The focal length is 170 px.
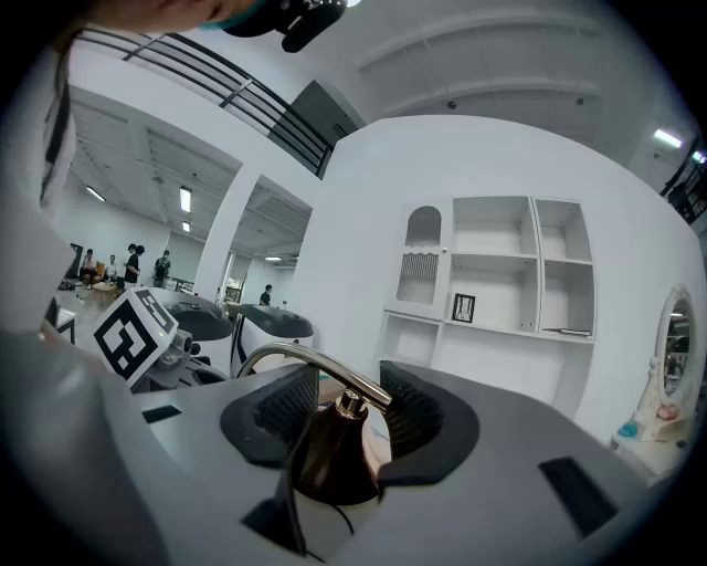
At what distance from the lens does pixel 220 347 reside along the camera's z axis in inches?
24.96

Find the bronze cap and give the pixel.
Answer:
(331, 454)

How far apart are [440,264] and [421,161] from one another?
110.6 centimetres

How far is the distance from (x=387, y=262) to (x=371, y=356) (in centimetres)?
66.8

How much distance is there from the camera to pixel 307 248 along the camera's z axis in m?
1.83

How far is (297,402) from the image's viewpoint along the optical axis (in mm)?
84

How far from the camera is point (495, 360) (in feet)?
2.11

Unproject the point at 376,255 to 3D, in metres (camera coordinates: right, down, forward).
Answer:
(0.176, -0.189, 1.261)

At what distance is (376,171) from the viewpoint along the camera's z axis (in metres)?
1.51

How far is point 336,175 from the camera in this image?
192.8 cm

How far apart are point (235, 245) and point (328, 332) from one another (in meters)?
4.92

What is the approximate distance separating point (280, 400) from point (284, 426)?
0.060 ft

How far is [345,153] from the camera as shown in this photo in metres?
1.98

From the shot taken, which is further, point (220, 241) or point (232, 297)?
point (232, 297)

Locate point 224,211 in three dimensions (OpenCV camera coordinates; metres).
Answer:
(-1.138, -0.610, 1.200)

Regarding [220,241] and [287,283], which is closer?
[220,241]

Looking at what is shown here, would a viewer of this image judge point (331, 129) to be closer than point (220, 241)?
No

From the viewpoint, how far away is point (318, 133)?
2.07 meters
